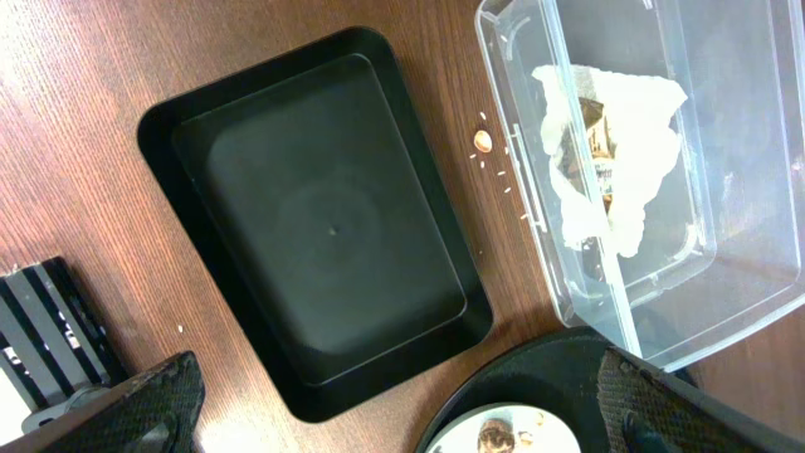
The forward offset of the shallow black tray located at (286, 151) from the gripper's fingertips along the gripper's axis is 252 millimeters.
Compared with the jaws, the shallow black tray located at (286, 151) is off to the left.
